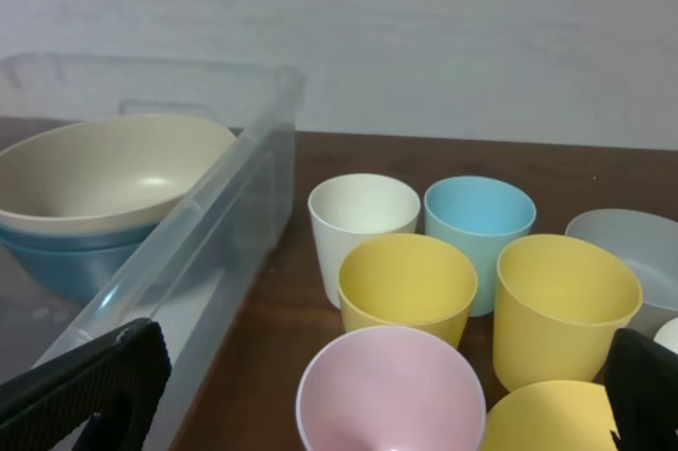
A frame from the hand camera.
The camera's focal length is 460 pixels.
Query: Sorting detections by x ascending, would the container at <2, 328> come before or after an object sitting exactly at the image centre?
Result: Before.
Query: Which side edge of the image, left or right, would the blue bowl at <74, 273> reach first if pushed sideways along the shortest route out?
Result: Left.
Query: After spinning the image half a turn, is the blue bowl at <74, 273> on the right-hand side?
Result: Yes.
